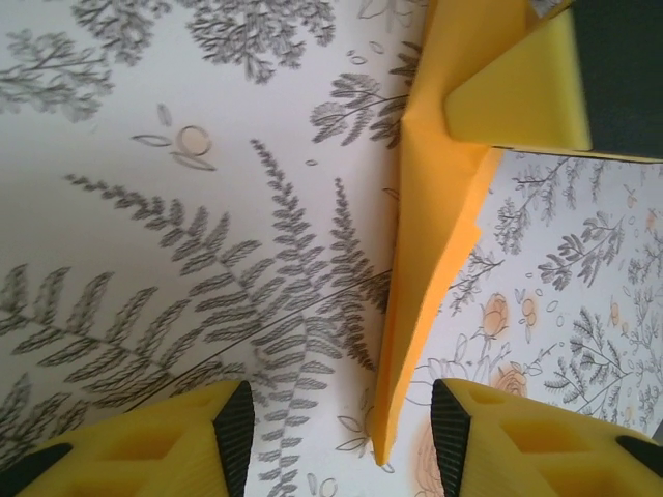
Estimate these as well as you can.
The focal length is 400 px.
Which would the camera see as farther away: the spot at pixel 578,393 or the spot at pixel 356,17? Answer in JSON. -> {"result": "spot at pixel 578,393"}
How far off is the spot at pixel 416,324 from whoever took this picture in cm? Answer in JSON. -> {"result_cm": 11.9}
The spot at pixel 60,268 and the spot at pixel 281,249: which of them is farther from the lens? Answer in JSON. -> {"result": "spot at pixel 281,249"}
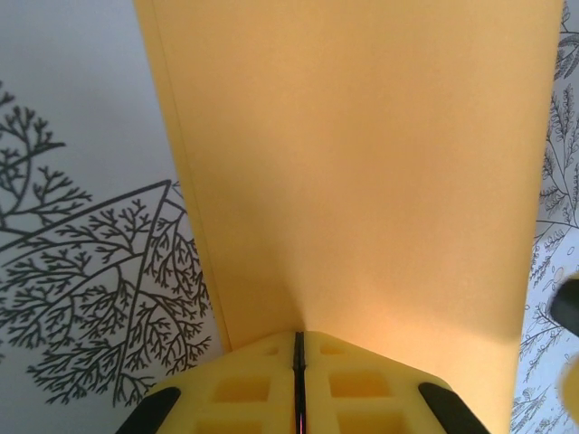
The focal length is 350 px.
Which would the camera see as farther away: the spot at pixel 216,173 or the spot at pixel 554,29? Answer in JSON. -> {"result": "spot at pixel 554,29"}
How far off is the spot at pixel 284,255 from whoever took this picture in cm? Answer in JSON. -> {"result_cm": 8.4}
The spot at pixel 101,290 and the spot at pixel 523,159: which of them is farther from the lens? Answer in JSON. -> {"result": "spot at pixel 523,159"}
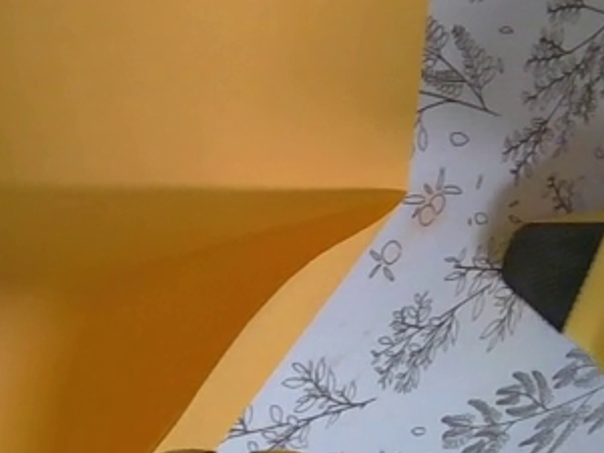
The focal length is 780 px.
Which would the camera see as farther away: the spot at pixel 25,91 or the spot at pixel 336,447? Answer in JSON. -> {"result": "spot at pixel 336,447"}
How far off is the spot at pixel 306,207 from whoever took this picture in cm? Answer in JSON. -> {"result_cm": 15.5}
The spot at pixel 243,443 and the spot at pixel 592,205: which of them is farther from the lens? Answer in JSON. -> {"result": "spot at pixel 592,205"}
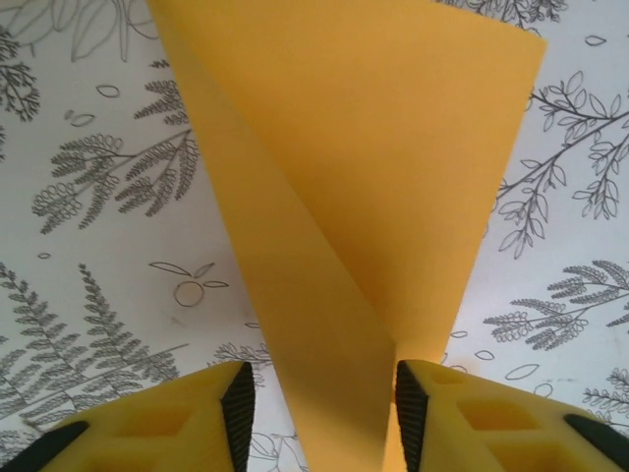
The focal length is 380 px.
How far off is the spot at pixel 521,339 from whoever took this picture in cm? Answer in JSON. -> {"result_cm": 12.2}
